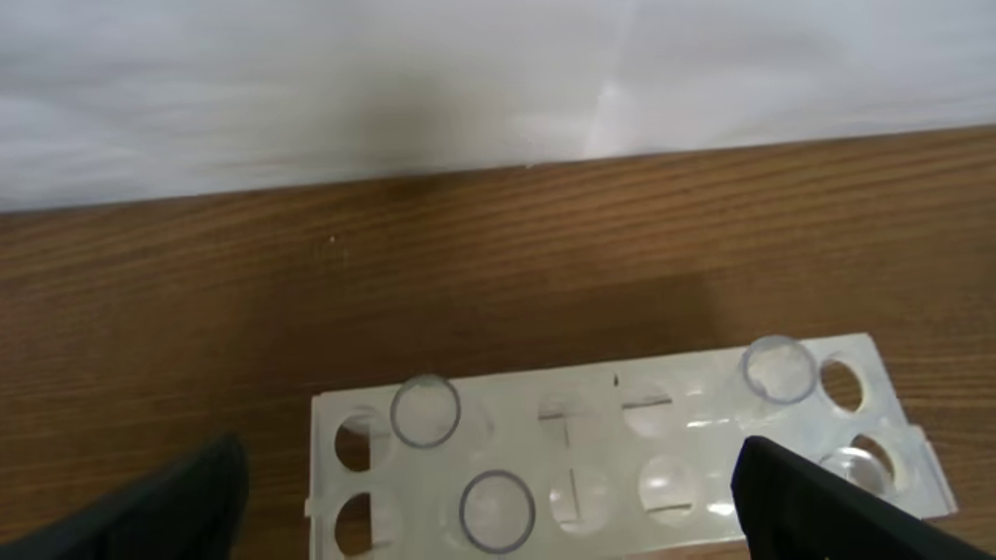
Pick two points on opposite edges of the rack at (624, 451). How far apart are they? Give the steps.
Real size ≈ 18.5 cm
Edge pixels: (309, 491), (910, 423)
Size in pixels = √((910 - 309)² + (491 - 423)²) = 605 px
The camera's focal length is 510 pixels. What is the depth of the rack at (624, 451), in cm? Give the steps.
Distance = focal length · real size / size in pixels = 510 · 18.5 / 605 = 15.6 cm
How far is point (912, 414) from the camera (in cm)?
24.4
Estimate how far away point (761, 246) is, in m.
0.280
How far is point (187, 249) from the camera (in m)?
0.276
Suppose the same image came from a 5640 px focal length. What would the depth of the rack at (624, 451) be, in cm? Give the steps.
Distance = focal length · real size / size in pixels = 5640 · 18.5 / 605 = 172.5 cm
